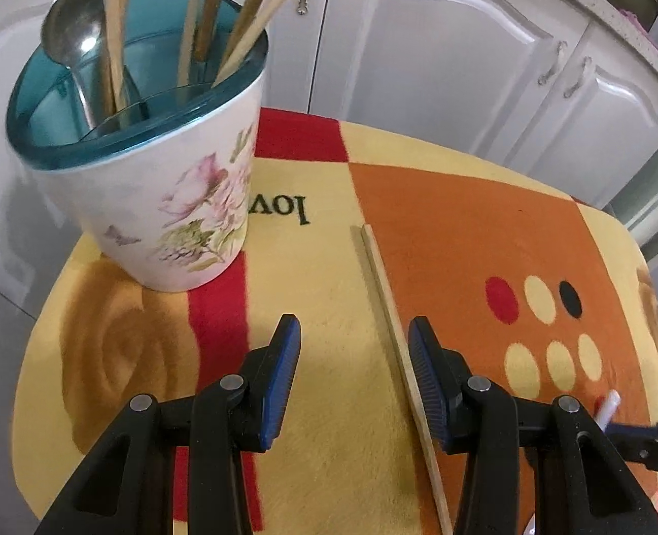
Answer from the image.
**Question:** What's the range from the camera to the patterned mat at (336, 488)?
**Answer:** About 12.8 cm.

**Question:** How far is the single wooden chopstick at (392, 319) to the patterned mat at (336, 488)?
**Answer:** About 10.0 cm.

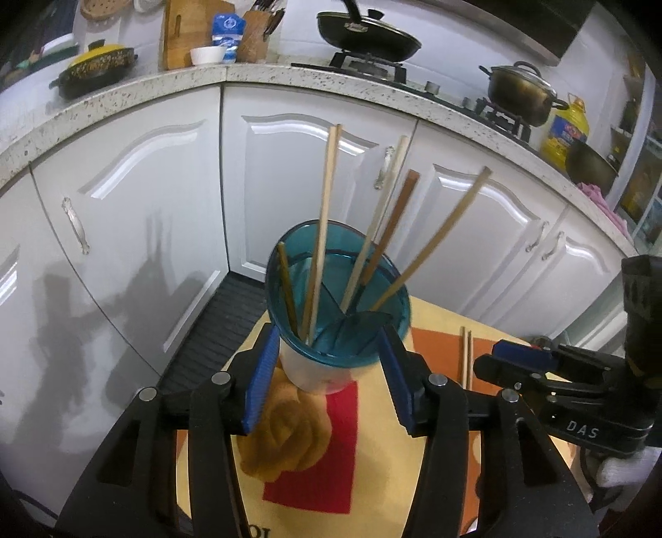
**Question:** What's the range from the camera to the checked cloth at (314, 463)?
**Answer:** About 19.7 cm.

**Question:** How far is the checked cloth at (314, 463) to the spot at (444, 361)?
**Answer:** About 21.2 cm.

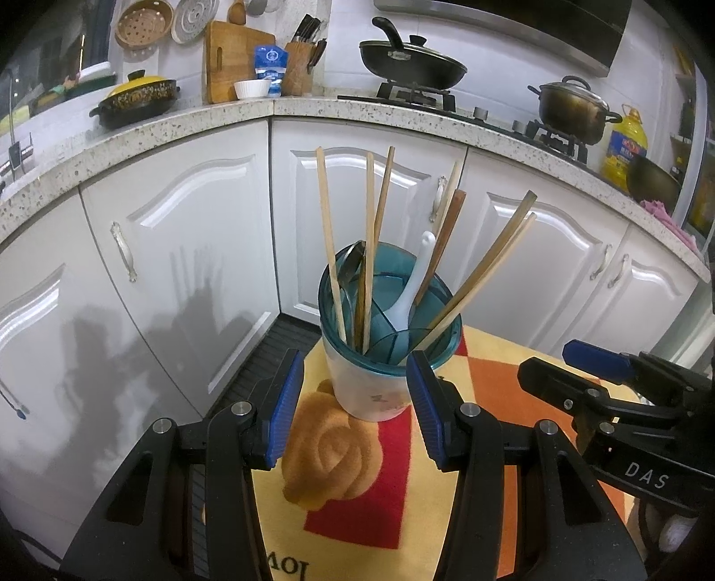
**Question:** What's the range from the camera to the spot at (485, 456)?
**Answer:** About 5.7 cm.

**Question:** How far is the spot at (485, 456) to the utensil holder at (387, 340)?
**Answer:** About 17.4 cm.

